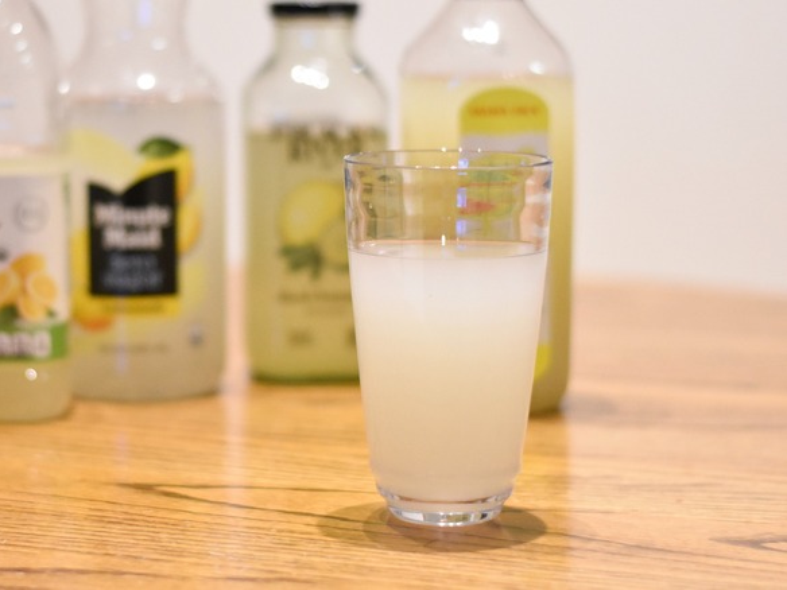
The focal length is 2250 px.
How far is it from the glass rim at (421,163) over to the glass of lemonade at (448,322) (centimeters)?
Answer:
About 9.0 cm
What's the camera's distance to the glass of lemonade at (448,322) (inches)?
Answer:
About 33.4 in
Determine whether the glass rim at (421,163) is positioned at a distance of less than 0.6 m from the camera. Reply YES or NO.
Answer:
NO
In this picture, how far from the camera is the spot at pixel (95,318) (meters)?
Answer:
About 1.128 m
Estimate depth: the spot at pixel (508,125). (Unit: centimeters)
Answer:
About 106.4 cm
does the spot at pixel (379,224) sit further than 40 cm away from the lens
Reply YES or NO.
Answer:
YES
